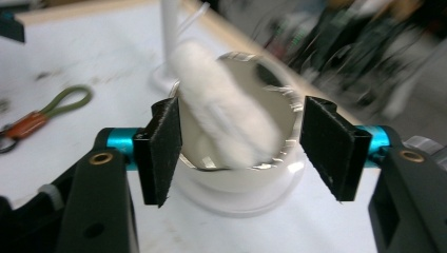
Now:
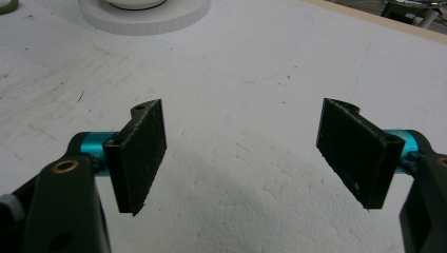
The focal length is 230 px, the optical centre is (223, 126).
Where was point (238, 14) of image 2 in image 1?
[327, 204]
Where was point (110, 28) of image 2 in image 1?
[186, 197]
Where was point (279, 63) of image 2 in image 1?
out of view
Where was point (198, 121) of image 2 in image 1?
out of view
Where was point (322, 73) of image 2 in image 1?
out of view
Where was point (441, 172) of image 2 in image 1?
on the gripper
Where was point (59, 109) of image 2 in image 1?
out of view
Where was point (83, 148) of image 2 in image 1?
on the gripper
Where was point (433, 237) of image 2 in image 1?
on the gripper
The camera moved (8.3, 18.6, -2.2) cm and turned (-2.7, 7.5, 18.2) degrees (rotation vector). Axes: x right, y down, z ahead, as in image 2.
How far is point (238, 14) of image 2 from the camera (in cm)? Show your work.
Match in image 1: (327, 204)
Lens distortion: small
Without the rotation = (327, 204) rotated by (2.7, -7.5, -18.2) degrees = (308, 159)
Disparity in y = 159 - 14 = 145 px
Pixels from centre = 159 - 126 = 33 px
Depth = (focal length * move down - pixels from centre * move ahead) / disparity = (230 * 18.6 - 33 * (-2.2)) / 145 = (4278 - (-72.6)) / 145 = 4350.6 / 145 = 30.0 cm
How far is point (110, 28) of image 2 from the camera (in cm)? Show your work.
Match in image 1: (186, 197)
Lens distortion: small
Without the rotation = (186, 197) rotated by (2.7, -7.5, -18.2) degrees = (178, 200)
Disparity in y = 200 - 28 = 172 px
Pixels from centre = 200 - 126 = 74 px
Depth = (focal length * move down - pixels from centre * move ahead) / disparity = (230 * 18.6 - 74 * (-2.2)) / 172 = (4278 - (-162.8)) / 172 = 4440.8 / 172 = 25.8 cm
